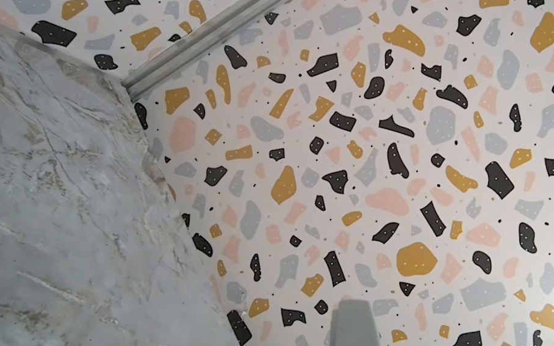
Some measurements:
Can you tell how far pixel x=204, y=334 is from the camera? Approximately 580 millimetres
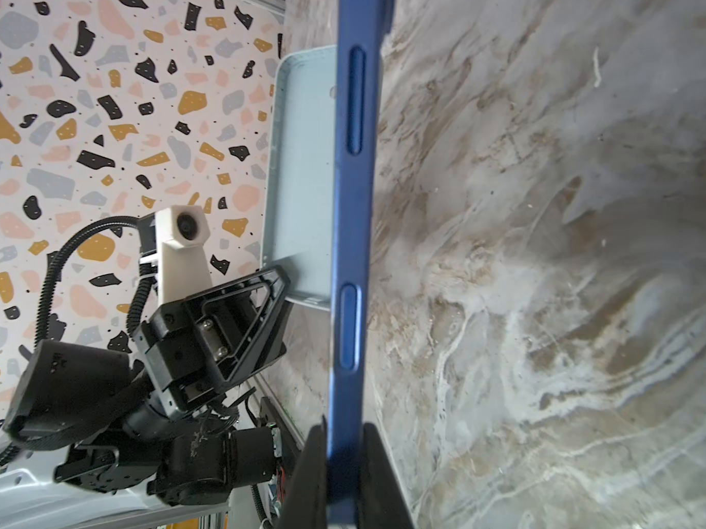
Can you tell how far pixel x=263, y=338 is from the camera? Approximately 235 millimetres
